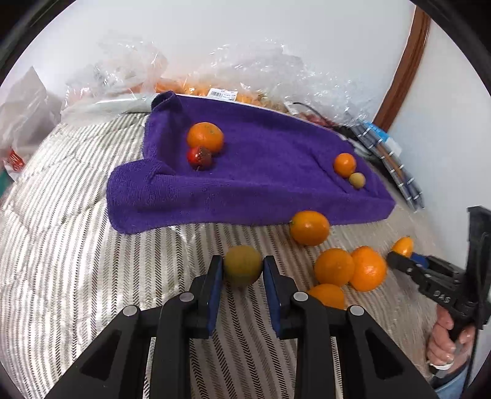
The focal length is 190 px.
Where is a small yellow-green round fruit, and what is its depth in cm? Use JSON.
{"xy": [242, 265], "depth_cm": 10.7}
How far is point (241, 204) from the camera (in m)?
0.145
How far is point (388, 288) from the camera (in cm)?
15.6
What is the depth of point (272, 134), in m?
0.294
